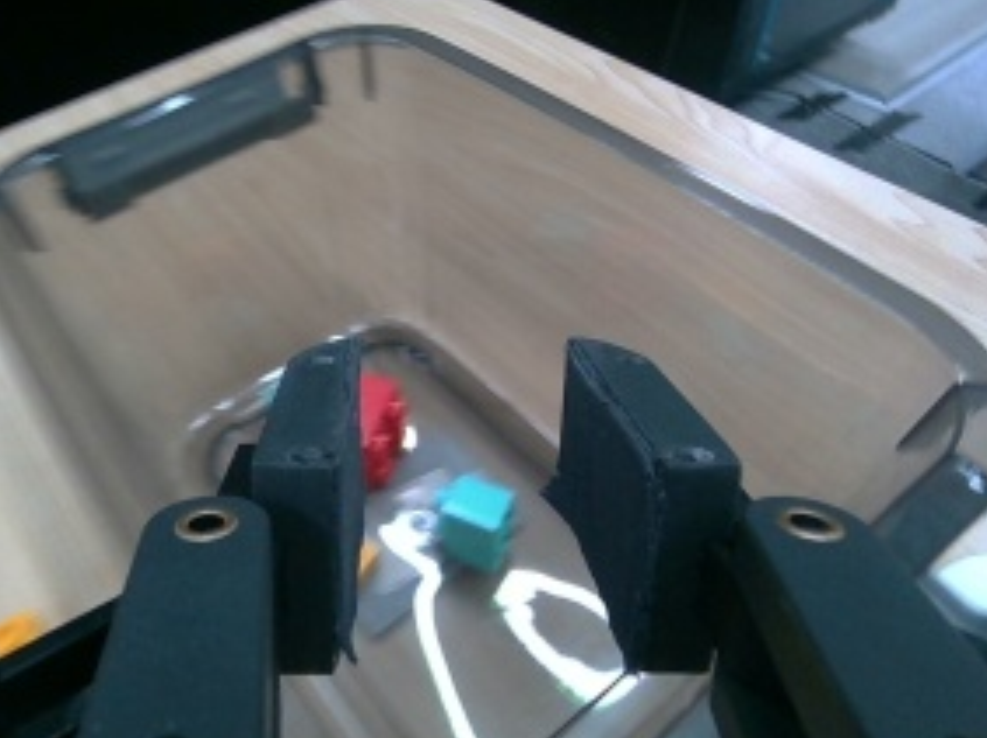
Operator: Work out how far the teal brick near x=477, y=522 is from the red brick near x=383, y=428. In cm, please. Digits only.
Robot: 5.5
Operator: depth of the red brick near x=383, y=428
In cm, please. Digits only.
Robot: 27.6
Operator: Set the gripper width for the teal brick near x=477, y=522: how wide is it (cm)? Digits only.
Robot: 2.3
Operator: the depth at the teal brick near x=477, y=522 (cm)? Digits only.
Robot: 23.8
